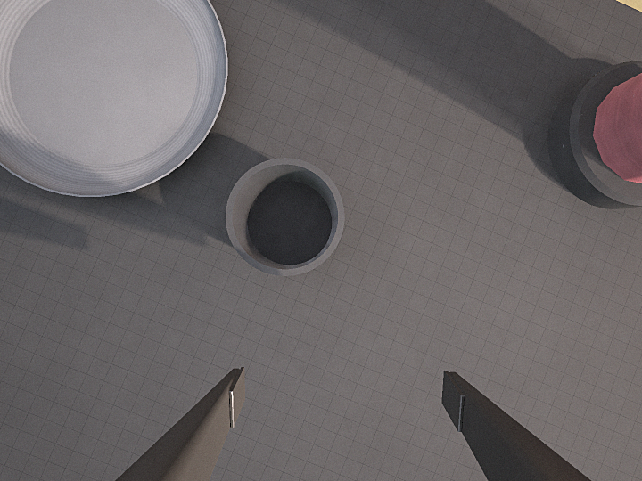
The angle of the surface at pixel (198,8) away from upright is 64 degrees.
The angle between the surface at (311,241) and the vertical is 90 degrees.
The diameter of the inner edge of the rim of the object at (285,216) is 53 millimetres.
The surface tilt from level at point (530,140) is 0 degrees.
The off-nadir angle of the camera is 3 degrees.
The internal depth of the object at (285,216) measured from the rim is 37 millimetres.
